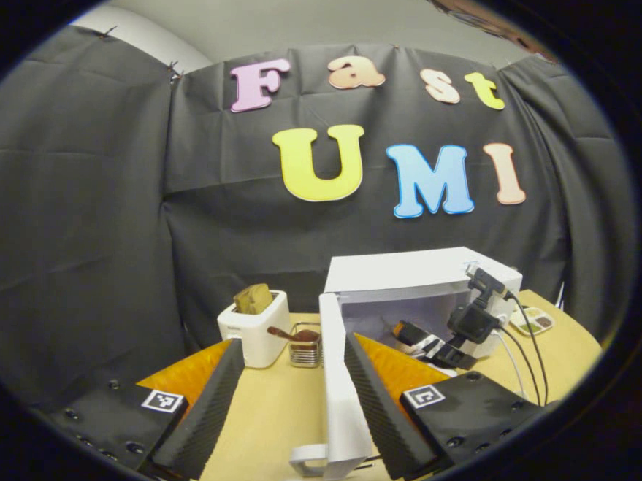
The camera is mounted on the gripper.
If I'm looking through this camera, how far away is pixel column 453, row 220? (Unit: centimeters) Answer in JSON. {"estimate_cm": 84.1}
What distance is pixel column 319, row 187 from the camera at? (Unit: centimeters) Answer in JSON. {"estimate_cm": 84.0}
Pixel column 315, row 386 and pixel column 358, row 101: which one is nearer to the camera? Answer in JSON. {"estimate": "pixel column 315, row 386"}
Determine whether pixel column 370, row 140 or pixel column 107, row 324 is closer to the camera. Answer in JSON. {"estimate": "pixel column 107, row 324"}
